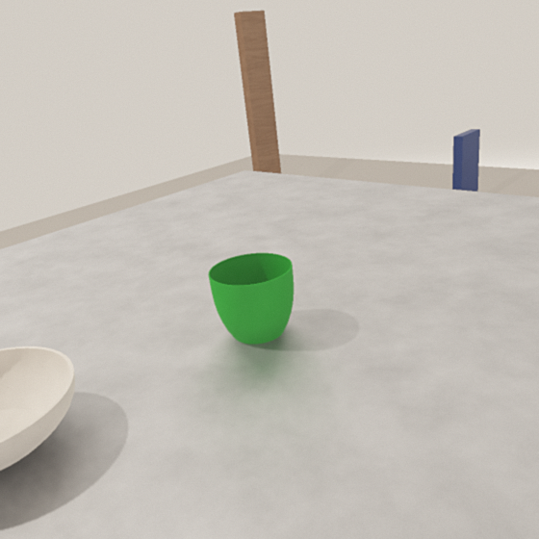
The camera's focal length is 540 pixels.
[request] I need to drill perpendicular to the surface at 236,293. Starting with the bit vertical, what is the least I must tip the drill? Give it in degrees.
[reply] 89°
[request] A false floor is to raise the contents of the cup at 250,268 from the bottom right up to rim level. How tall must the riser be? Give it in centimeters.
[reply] 6.1cm
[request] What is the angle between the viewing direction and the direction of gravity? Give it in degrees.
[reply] 68°
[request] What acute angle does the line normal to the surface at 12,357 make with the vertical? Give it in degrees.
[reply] 78°
